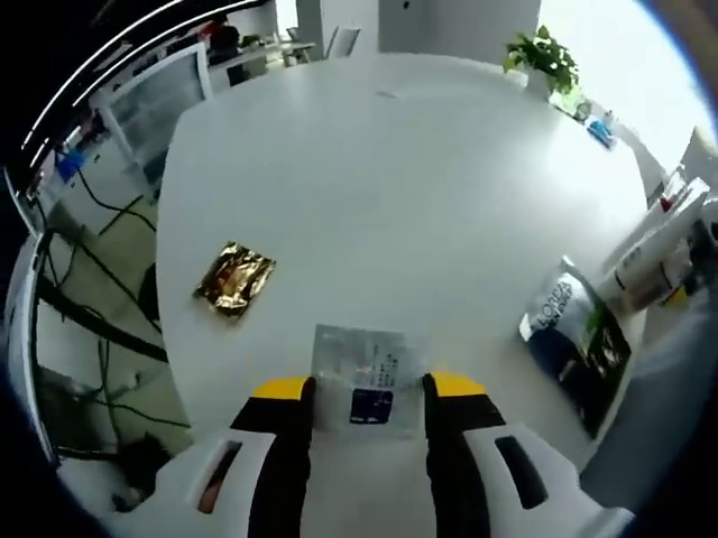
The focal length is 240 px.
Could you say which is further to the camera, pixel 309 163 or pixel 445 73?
pixel 445 73

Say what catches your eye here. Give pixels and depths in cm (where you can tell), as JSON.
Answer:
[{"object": "bottles", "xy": [662, 241]}, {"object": "gold sachet", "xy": [236, 280], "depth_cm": 17.8}, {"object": "green-and-black sachet", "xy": [572, 336]}, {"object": "white table", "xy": [381, 191], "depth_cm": 22.7}, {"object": "potted plant", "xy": [539, 50]}, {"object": "clear sachet", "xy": [361, 370]}]

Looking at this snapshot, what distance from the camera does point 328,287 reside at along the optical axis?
6.92 inches

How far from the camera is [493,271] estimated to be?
7.05 inches

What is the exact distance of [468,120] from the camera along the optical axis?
1.082 feet

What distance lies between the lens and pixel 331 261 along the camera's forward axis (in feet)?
0.614

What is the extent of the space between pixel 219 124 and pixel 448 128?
1.458 ft

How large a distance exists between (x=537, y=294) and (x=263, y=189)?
292 mm

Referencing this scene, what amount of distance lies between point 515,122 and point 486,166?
0.855ft

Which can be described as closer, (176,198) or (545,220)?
(545,220)

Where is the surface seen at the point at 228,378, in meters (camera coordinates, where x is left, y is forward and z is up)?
(0.099, 0.140, -0.080)

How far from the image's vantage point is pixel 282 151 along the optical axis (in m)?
0.274

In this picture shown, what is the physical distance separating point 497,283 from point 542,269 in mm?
60

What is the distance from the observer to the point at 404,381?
0.110 metres

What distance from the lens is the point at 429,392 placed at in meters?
0.092

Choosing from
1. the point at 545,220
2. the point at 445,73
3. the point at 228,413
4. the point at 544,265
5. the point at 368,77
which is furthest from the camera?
the point at 445,73

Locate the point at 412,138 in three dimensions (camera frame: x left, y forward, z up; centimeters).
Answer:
(-6.5, 28.3, 17.6)

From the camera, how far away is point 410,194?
224mm
